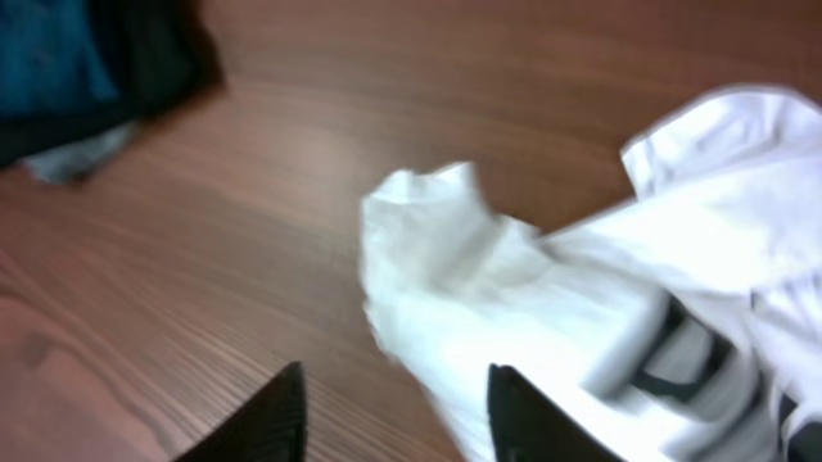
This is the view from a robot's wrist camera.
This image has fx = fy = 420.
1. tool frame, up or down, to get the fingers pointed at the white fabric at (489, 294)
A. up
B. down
B
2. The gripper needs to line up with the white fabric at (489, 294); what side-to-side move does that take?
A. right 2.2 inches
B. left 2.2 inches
A
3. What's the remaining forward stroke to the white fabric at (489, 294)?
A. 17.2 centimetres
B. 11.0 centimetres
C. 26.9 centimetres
A
